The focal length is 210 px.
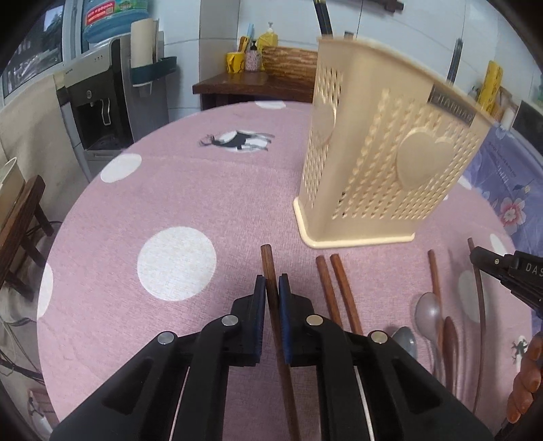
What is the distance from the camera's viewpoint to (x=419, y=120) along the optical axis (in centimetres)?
8.2

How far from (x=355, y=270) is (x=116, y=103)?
750 mm

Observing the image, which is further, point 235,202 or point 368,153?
point 235,202

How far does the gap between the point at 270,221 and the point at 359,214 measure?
8.0 centimetres

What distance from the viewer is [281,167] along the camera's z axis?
0.24 metres

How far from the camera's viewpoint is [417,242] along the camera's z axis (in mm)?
188

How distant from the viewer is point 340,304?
0.470 feet

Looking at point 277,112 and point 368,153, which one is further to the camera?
point 277,112

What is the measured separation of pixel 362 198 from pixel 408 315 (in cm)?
10.7

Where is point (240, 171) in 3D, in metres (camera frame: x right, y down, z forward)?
(-0.036, -0.066, 0.234)

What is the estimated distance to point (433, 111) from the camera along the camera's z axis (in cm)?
7.6

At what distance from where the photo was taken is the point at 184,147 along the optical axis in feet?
0.87

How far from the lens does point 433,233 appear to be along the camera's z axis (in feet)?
0.66

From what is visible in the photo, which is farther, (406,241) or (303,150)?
(303,150)

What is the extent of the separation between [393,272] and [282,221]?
0.374ft

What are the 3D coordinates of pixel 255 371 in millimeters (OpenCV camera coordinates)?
(-11, 91, 108)

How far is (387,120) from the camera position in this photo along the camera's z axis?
0.09 meters
